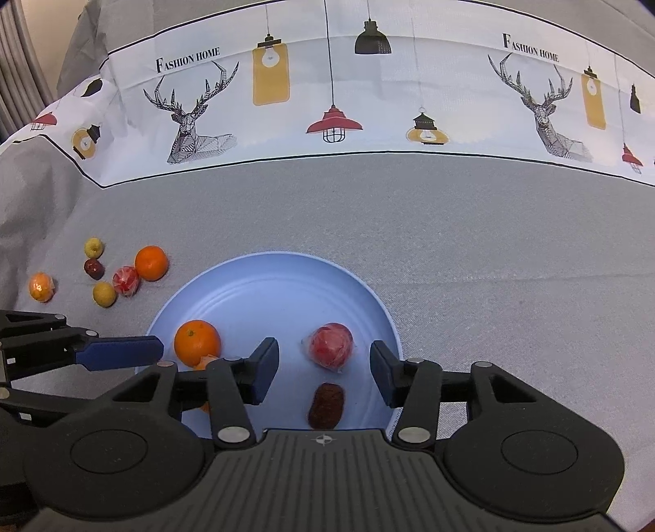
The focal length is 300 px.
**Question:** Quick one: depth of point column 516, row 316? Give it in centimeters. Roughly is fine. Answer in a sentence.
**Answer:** Point column 516, row 316 lies at roughly 22 cm from the camera.

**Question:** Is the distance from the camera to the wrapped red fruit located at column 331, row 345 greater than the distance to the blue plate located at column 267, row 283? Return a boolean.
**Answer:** false

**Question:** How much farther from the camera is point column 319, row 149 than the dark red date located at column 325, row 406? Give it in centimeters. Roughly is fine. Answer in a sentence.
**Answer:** The difference in camera distance, point column 319, row 149 minus the dark red date located at column 325, row 406, is 21 cm.

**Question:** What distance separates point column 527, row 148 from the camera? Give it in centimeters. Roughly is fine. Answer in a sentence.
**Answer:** In camera coordinates, point column 527, row 148 has a depth of 38 cm.

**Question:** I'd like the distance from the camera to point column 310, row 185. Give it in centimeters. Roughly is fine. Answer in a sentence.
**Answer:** From the lens, point column 310, row 185 is about 36 cm away.

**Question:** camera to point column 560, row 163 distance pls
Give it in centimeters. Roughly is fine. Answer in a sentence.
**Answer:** From the lens, point column 560, row 163 is about 36 cm away.

